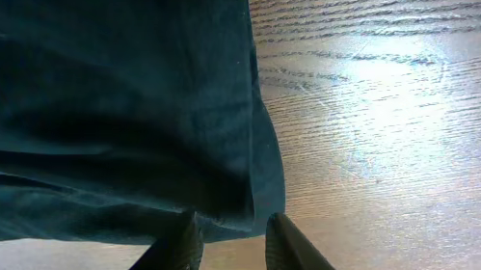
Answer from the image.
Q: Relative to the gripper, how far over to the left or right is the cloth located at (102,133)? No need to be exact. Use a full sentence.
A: Laterally, the cloth located at (102,133) lies away from the gripper tips by 6 centimeters to the left.
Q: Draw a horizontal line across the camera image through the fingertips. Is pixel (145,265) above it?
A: No.
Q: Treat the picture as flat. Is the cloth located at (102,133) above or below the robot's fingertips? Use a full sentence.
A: The cloth located at (102,133) appears above the robot's fingertips in the picture.
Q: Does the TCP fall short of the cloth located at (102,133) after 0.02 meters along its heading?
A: yes
